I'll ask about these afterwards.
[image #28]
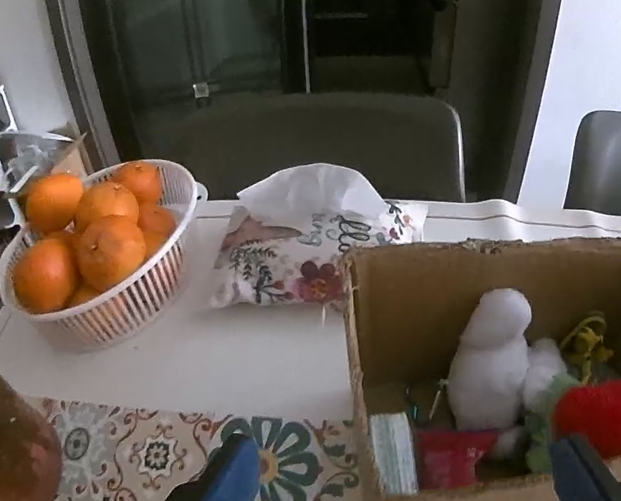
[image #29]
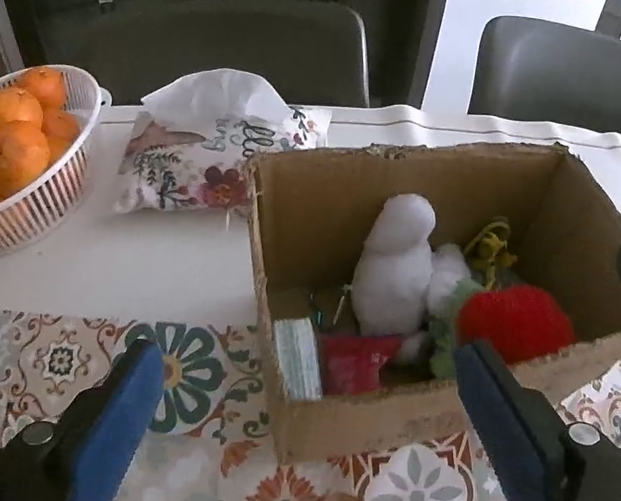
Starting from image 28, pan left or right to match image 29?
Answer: right
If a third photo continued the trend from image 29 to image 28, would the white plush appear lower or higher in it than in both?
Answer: lower
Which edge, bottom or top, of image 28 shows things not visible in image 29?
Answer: top
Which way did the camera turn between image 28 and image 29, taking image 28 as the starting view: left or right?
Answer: right
